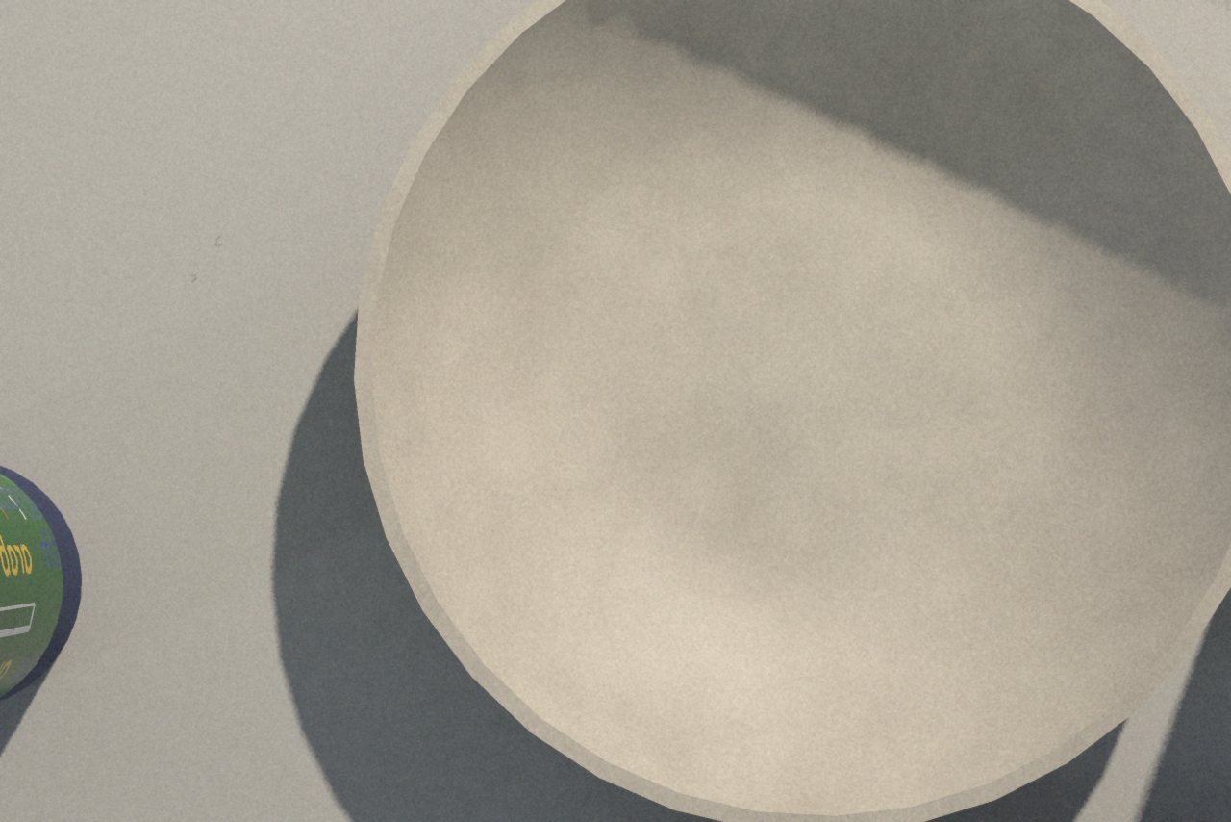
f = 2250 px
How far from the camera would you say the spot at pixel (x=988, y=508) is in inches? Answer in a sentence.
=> The spot at pixel (x=988, y=508) has a depth from the camera of 16.5 in.
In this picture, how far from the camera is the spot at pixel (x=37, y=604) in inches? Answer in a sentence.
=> The spot at pixel (x=37, y=604) lies at roughly 15.4 in from the camera.
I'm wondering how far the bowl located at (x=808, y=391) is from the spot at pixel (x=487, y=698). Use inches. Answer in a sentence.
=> The vector from the spot at pixel (x=487, y=698) to the bowl located at (x=808, y=391) has a length of 3.3 in.
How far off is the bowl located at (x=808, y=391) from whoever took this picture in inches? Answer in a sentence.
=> The bowl located at (x=808, y=391) appears at a camera distance of 16.5 in.
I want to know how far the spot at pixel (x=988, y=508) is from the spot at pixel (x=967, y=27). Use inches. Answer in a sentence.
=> The actual distance between the spot at pixel (x=988, y=508) and the spot at pixel (x=967, y=27) is close to 3.5 in.
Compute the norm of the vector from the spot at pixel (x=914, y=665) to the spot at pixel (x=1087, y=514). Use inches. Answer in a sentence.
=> Taking depth into account, the spot at pixel (x=914, y=665) and the spot at pixel (x=1087, y=514) are 1.7 in apart.
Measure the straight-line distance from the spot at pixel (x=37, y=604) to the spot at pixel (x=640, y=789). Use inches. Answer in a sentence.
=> The actual distance between the spot at pixel (x=37, y=604) and the spot at pixel (x=640, y=789) is close to 4.3 in.
